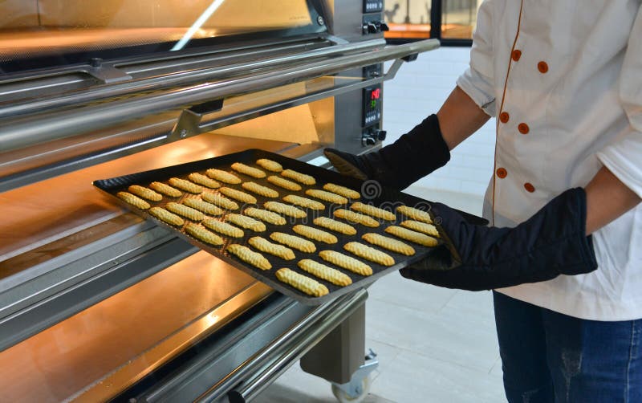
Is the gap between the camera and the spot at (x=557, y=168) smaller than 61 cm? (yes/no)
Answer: no
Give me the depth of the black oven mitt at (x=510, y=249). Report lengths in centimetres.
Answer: 133.8 cm
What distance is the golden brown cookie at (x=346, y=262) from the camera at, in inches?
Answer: 53.9 in
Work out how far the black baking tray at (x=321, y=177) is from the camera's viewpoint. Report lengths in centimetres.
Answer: 166.7 cm
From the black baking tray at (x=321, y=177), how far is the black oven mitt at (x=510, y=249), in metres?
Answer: 0.439 m
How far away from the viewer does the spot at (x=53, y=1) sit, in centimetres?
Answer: 138.2 cm
